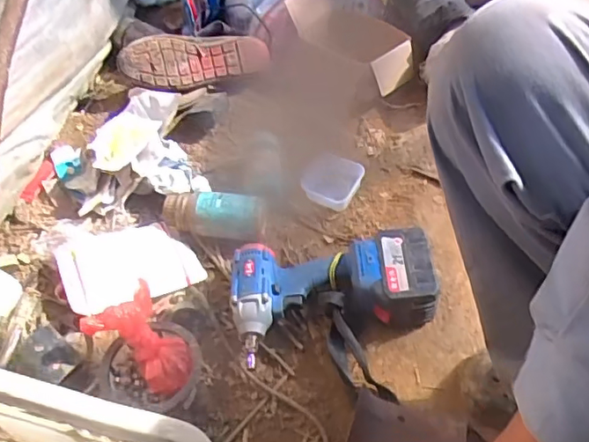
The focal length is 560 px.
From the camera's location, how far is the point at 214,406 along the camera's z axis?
703mm

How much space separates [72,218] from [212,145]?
27.6 cm

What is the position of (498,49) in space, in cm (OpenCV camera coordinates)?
(14.2, -11.9, 38.9)

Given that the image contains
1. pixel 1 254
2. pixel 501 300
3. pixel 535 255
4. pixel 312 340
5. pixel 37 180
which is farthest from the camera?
pixel 37 180

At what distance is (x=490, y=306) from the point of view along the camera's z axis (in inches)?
21.33

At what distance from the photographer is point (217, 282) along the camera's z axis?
82.3 cm

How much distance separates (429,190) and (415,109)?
203 millimetres

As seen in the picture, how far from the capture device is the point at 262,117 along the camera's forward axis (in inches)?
42.90

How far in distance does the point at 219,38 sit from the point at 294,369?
0.668 m

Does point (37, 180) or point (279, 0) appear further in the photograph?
point (279, 0)

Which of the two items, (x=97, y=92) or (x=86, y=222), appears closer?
(x=86, y=222)

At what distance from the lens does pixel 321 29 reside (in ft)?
3.630

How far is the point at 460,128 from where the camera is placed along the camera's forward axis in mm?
425

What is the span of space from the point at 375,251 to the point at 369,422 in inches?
8.33

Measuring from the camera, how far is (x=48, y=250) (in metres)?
0.831

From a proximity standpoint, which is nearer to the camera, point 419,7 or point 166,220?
point 166,220

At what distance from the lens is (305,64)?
1114 mm

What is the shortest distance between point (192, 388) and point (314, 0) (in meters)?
0.771

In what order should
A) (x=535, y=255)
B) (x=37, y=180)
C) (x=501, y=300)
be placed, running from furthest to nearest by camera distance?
(x=37, y=180) > (x=501, y=300) > (x=535, y=255)

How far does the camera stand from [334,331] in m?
0.726

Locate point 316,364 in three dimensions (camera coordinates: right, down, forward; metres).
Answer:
(0.028, 0.185, 0.720)

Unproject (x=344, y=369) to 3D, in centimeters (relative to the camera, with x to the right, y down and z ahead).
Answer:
(6.4, 18.9, 71.4)

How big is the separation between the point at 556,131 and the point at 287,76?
0.785 metres
